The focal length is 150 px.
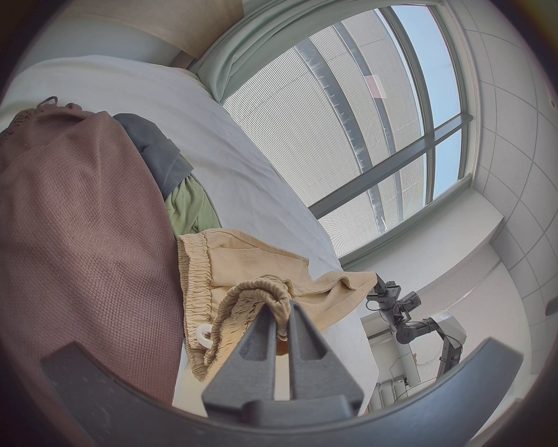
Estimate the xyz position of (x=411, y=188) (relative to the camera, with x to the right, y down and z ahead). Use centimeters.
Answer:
(165.9, -44.5, 147.5)

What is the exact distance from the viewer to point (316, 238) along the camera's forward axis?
97.6 centimetres

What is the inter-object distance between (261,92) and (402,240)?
2364 millimetres

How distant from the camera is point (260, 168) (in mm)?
724

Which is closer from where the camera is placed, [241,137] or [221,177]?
[221,177]

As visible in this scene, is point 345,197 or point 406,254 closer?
point 345,197

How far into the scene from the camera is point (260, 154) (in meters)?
0.924

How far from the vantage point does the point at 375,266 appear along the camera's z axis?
1842 millimetres

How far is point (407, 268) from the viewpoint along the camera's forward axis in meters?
1.566

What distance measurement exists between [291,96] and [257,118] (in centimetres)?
28.6

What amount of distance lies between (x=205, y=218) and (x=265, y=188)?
1.435 feet

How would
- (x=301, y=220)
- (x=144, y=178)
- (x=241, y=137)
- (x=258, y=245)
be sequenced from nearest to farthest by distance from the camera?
1. (x=144, y=178)
2. (x=258, y=245)
3. (x=241, y=137)
4. (x=301, y=220)

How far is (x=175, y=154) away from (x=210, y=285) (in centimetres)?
19.2

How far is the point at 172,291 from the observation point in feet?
0.423

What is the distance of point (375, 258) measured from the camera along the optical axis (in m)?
1.892

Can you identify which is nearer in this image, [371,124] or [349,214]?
[371,124]

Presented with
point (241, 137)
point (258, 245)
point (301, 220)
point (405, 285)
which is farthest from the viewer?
point (405, 285)

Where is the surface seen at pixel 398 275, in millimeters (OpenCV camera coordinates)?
(1589, 676, 1603)

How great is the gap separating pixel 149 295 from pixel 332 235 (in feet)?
6.101

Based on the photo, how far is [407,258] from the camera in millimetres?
1611

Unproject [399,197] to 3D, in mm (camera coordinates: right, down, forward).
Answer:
(1487, -334, 1527)

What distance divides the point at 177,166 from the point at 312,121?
1.149 metres

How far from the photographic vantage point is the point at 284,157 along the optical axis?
3.878 feet
